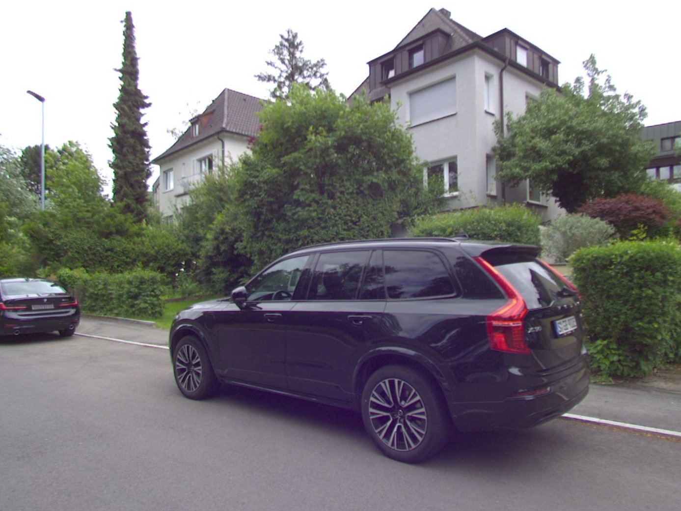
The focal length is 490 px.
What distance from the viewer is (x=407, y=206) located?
1552 centimetres

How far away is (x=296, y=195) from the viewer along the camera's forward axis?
12.9 metres

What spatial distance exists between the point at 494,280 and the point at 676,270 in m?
3.55

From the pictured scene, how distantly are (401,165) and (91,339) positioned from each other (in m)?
9.16

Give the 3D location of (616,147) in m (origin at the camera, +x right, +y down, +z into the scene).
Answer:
(8.39, -3.18, 15.11)

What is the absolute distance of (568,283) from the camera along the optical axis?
152 inches

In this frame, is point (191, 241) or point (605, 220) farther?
point (191, 241)

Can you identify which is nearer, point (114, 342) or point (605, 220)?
point (114, 342)

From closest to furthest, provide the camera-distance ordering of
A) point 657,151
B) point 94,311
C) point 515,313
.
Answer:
1. point 515,313
2. point 94,311
3. point 657,151

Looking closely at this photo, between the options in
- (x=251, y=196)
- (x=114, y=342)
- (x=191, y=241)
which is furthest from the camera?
(x=191, y=241)

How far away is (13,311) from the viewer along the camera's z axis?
1035 cm

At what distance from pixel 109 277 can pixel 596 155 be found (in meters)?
15.7

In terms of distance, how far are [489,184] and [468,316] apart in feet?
50.4

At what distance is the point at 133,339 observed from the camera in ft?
35.7

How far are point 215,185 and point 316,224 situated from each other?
7994 millimetres

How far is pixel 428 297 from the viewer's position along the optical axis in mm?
3850

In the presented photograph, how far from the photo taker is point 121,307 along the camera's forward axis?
14584mm

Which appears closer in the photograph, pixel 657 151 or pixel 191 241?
pixel 657 151

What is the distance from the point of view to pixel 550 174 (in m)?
15.5

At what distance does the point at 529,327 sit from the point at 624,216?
481 inches

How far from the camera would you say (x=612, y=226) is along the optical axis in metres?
12.1

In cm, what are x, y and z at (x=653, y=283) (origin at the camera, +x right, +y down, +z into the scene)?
(365, 32, 580)

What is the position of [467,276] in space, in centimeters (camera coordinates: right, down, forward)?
(95, 16, 367)
